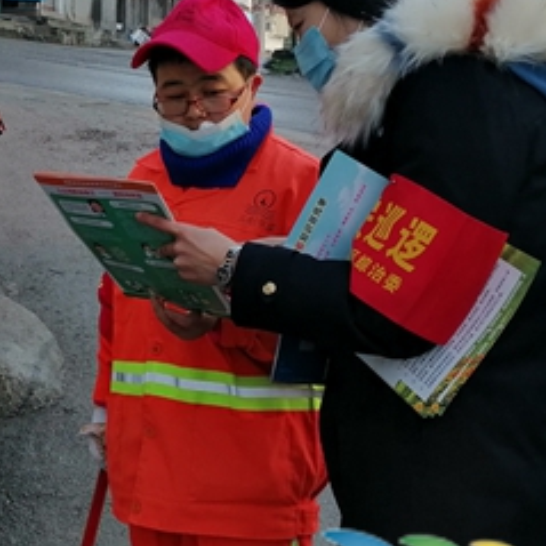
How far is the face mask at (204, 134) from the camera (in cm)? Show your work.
Endpoints: (160, 139), (247, 131)
Actual size ≈ 13.8 cm
Size in pixels = √((247 - 160)² + (139 - 131)²) = 87 px
Focal length ≈ 1100 px
Distance from the camera = focal length · actual size / size in pixels = 1100 · 13.8 / 87 = 174.5 cm
